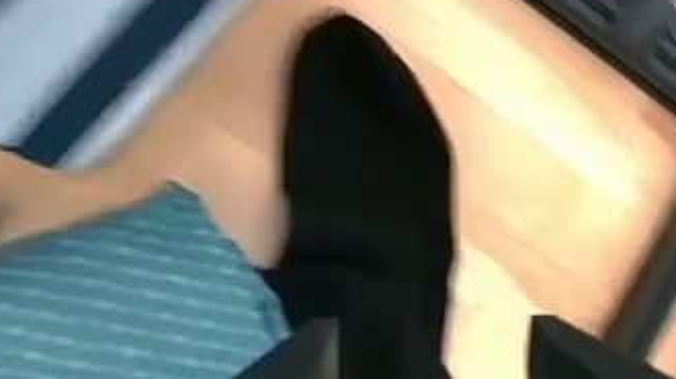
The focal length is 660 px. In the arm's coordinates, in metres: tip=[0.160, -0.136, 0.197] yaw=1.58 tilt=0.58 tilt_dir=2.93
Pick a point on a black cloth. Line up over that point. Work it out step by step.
Black cloth: pixel (359, 273)
Where the gripper would land: (326, 357)
Offset right in the image ≈ 0.012 m
Offset up in the image ≈ 0.038 m
Image right, in the arm's axes = (cos(yaw), sin(yaw)) = (cos(1.58), sin(1.58)) = (-0.009, 1.000)
Image up, in the arm's axes = (-sin(yaw), cos(yaw)) = (-1.000, -0.009)
Move = offset right × image right + offset up × image up = 0.012 × (-0.009, 1.000) + 0.038 × (-1.000, -0.009) = (-0.038, 0.012) m
Target = tip + move = (0.160, -0.136) + (-0.038, 0.012) = (0.122, -0.124) m
Distance to move = √((-0.038)² + 0.012²) = 0.040 m
Lined up before moving (within 0.02 m)? 0.040 ≥ 0.02, so no
